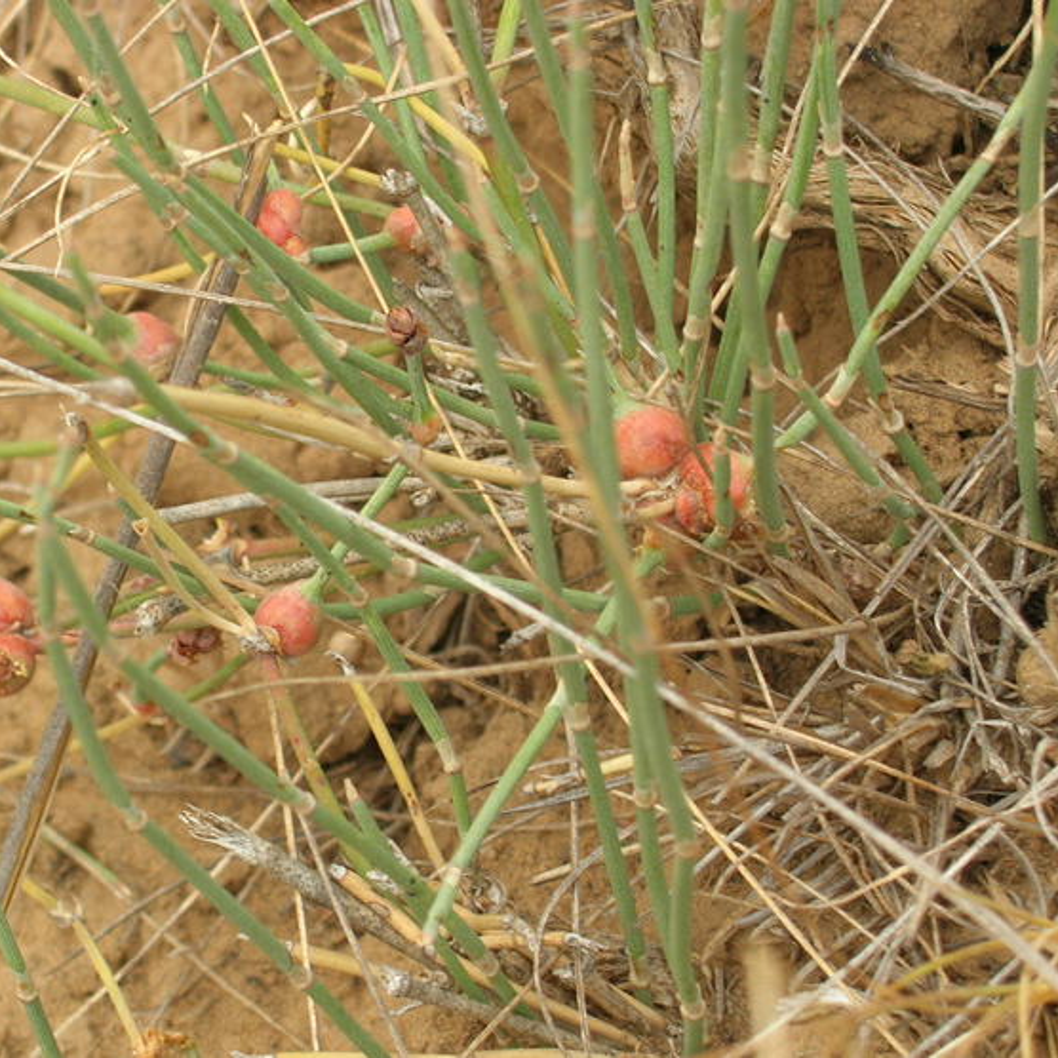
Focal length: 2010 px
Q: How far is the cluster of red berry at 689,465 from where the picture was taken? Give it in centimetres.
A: About 17.6 centimetres.
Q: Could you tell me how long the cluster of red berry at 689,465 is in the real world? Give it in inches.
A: About 0.5 inches.
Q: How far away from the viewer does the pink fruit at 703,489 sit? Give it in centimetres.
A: About 17.3 centimetres.
